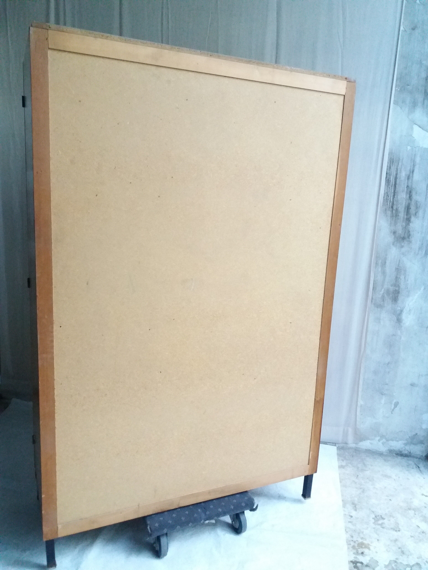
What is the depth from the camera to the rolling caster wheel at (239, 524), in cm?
196.2
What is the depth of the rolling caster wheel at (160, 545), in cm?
181.4
